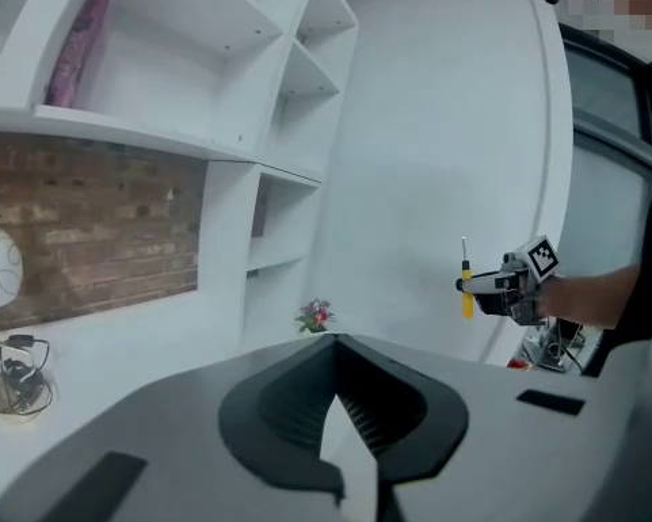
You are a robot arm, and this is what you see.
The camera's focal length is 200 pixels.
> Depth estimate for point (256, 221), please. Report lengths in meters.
0.791m
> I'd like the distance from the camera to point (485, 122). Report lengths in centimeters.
50.3cm
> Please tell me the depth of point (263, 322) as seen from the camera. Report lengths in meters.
0.707m
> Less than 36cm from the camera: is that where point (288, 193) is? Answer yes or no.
no
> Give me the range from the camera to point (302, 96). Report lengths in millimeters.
615mm
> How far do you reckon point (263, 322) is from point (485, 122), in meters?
1.071m
